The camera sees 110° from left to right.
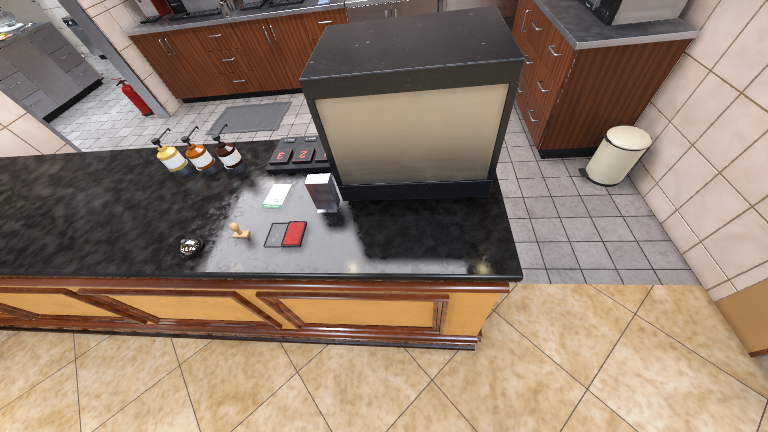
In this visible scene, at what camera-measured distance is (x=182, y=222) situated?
115.0 centimetres

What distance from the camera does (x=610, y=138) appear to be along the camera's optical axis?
185.0 cm

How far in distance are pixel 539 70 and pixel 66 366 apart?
3.852 meters

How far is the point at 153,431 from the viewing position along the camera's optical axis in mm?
1447

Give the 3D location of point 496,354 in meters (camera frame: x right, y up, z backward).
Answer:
(0.604, -0.744, -1.470)

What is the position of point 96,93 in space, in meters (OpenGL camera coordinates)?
(-4.611, 1.965, -4.390)

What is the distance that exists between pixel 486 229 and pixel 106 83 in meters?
6.620

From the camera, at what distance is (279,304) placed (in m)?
1.194

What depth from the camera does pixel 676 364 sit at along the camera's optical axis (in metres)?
1.349

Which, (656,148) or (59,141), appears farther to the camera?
(59,141)

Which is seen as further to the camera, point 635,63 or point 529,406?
point 635,63

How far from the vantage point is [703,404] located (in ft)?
4.094

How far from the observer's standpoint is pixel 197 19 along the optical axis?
9.728ft

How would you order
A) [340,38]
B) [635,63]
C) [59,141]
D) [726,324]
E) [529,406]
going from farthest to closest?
[59,141] → [635,63] → [726,324] → [529,406] → [340,38]

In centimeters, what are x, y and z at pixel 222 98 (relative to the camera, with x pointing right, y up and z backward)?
(-217.0, 157.9, -367.8)

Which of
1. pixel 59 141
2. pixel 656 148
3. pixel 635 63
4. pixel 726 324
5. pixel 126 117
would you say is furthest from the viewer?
pixel 126 117

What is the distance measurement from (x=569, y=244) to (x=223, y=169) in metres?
2.104

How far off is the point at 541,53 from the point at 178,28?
3615mm

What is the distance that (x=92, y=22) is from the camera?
8.985 feet

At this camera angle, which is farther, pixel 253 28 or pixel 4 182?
pixel 253 28

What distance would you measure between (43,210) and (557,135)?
314.3 cm

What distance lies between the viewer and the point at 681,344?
1.397 meters

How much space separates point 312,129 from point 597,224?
2708 mm
